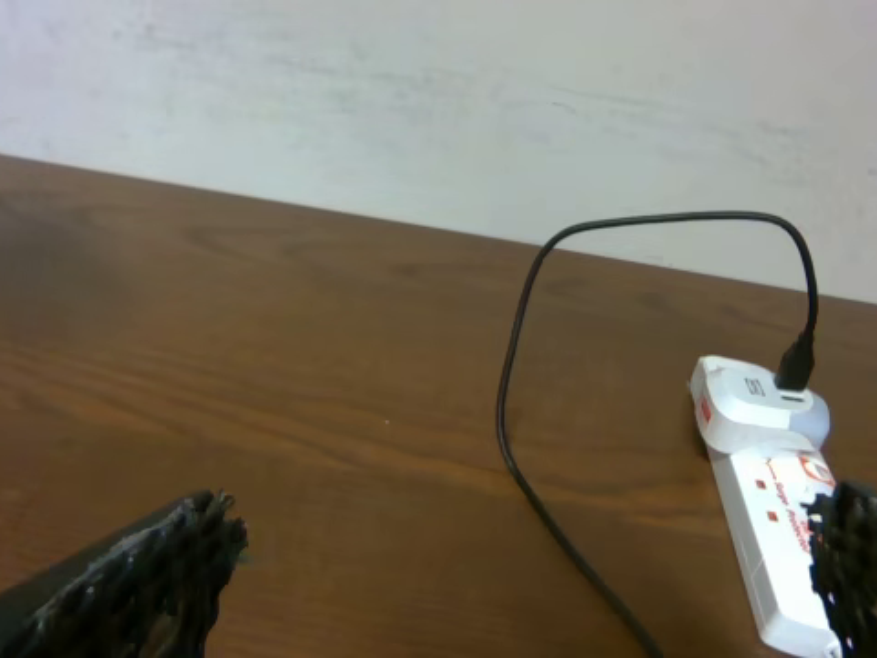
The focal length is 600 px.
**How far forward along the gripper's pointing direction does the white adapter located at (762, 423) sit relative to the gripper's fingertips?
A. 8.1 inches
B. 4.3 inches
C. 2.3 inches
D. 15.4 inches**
A. 8.1 inches

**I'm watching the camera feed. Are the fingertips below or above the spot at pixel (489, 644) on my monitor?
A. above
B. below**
A. above

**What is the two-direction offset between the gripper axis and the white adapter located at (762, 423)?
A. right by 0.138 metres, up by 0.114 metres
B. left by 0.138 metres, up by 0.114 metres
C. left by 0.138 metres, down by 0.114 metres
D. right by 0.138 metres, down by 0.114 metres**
D. right by 0.138 metres, down by 0.114 metres

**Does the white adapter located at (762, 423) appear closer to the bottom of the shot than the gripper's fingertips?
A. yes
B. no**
B. no

